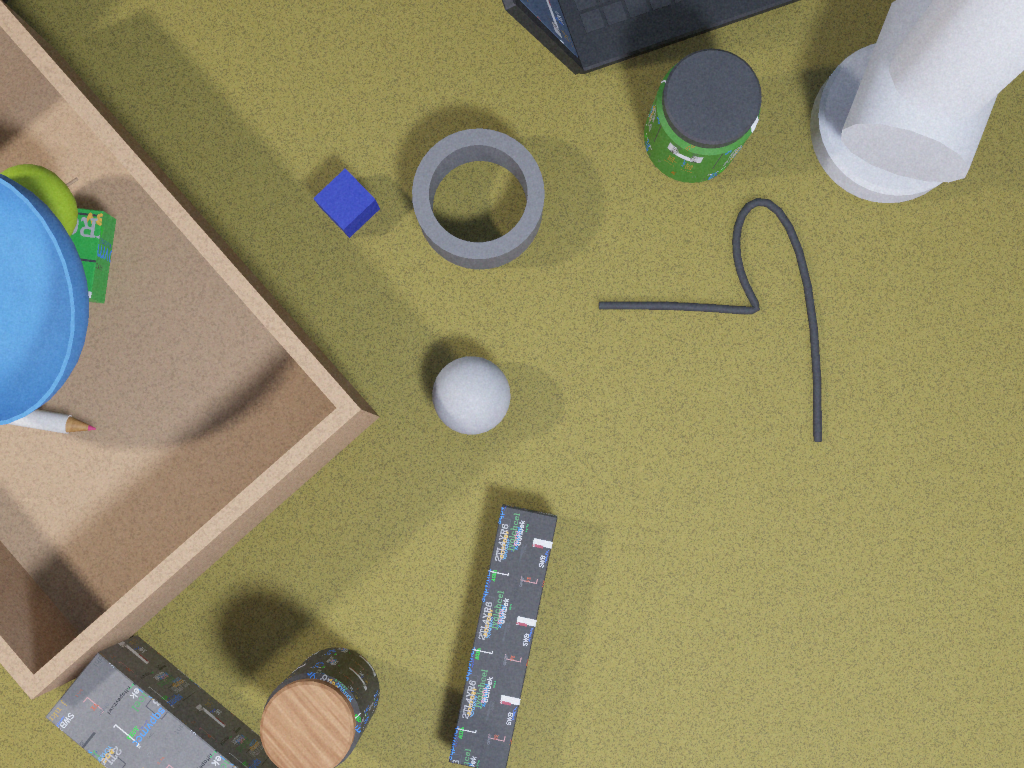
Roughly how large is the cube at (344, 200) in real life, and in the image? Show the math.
Physical size: about 4.0 cm
Edges: (329, 184), (365, 222)
Size in the image = sqrt((365 - 329)^2 + (222 - 184)^2) = 52 px
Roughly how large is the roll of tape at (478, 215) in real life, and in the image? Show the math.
Physical size: about 10.7 cm
Edges: (478, 129), (478, 269)
Size in the image = 269 - 129 = 140 px
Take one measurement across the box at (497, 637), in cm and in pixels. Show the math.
Physical size: about 4.3 cm
Edges: (475, 633), (531, 644)
Size in the image = sqrt((531 - 475)^2 + (644 - 633)^2) = 57 px
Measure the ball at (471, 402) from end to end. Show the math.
Physical size: about 5.9 cm
Edges: (471, 356), (471, 434)
Size in the image = 434 - 356 = 78 px
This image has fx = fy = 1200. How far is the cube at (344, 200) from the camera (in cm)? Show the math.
Depth = focal length * physical size / size in the image = 1200 * 4.0 / 52 = 92.3 cm
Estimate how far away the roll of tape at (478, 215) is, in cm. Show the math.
Depth = focal length * physical size / size in the image = 1200 * 10.7 / 140 = 91.7 cm
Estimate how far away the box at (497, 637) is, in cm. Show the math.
Depth = focal length * physical size / size in the image = 1200 * 4.3 / 57 = 90.5 cm
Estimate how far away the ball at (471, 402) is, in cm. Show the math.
Depth = focal length * physical size / size in the image = 1200 * 5.9 / 78 = 90.8 cm
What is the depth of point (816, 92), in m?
0.974
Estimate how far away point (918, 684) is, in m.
0.941
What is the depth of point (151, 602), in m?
0.864
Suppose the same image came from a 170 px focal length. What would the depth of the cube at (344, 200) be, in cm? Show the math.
Depth = focal length * physical size / size in the image = 170 * 4.0 / 52 = 13.1 cm
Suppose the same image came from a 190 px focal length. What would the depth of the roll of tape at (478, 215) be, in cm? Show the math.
Depth = focal length * physical size / size in the image = 190 * 10.7 / 140 = 14.5 cm
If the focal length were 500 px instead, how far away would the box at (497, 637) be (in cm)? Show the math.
Depth = focal length * physical size / size in the image = 500 * 4.3 / 57 = 37.7 cm
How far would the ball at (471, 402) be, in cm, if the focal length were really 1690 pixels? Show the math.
Depth = focal length * physical size / size in the image = 1690 * 5.9 / 78 = 127.8 cm
